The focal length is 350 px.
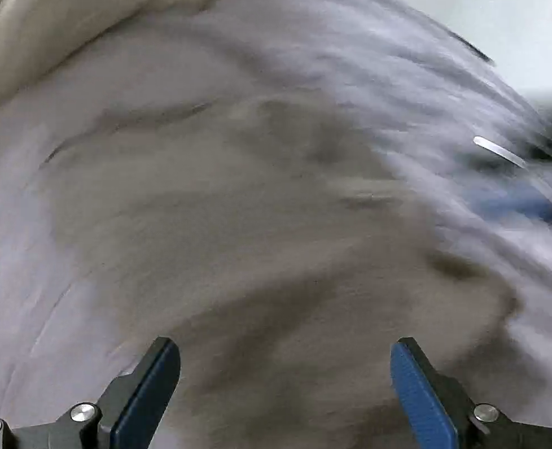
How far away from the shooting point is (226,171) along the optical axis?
257mm

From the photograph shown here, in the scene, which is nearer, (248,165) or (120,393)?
(120,393)

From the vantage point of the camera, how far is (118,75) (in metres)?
0.313

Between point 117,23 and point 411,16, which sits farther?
point 411,16

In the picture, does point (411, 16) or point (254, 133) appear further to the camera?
point (411, 16)

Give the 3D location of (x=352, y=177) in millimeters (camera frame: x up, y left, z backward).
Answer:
(36, -58, -257)

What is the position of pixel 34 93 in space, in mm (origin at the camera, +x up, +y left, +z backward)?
(150, 267, -297)

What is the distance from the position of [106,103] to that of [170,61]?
0.086m

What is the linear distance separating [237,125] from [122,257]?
0.146m

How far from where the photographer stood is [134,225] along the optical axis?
225 millimetres

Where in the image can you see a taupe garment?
[237,226]

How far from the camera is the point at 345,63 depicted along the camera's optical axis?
0.332 metres

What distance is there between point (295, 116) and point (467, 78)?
25.1 centimetres

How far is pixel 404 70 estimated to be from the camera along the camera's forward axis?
34.2 centimetres

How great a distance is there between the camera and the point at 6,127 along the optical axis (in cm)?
27.2

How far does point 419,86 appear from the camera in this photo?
0.329 meters

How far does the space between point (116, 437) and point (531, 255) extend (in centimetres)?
30.0

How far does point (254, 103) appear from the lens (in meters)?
0.305
